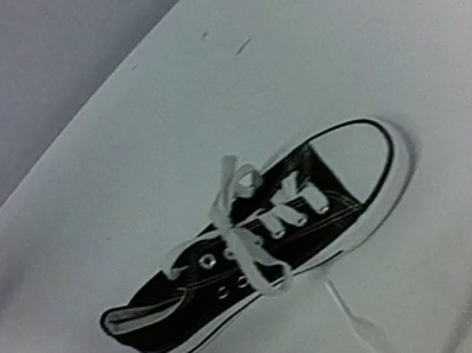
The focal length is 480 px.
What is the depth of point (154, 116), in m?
0.501
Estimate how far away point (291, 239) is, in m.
0.318
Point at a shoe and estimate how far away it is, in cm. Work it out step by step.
Location: (285, 216)
Opposite edges: (221, 183), (288, 288)
Apparent size = sqrt((288 - 221)^2 + (288 - 183)^2) = 125 px
Actual size: about 8.2 cm
Depth = focal length * actual size / apparent size = 480 * 8.2 / 125 = 31.5 cm
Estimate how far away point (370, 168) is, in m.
0.318
